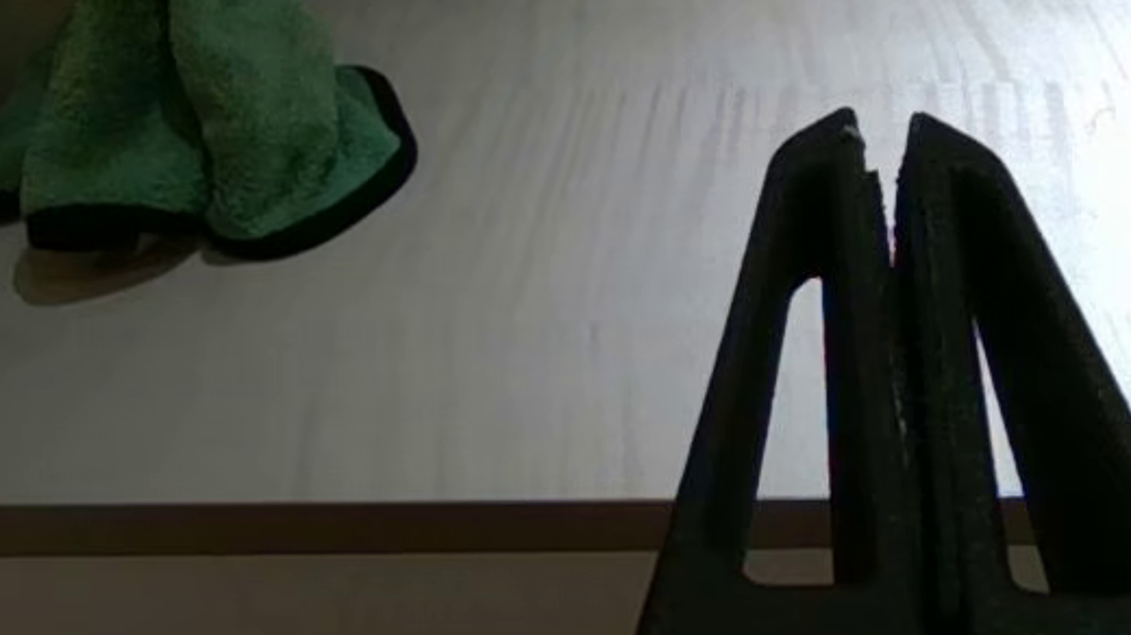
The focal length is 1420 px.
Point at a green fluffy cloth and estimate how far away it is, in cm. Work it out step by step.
Location: (185, 125)
Endpoints: (63, 26), (412, 166)
Apparent size = sqrt((412 - 63)^2 + (166 - 26)^2) = 376 px
Real size: about 11.4 cm
Depth = focal length * real size / apparent size = 1420 * 11.4 / 376 = 43.1 cm
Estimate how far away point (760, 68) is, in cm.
52.7
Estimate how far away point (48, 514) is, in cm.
36.2
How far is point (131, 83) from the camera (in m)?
0.440
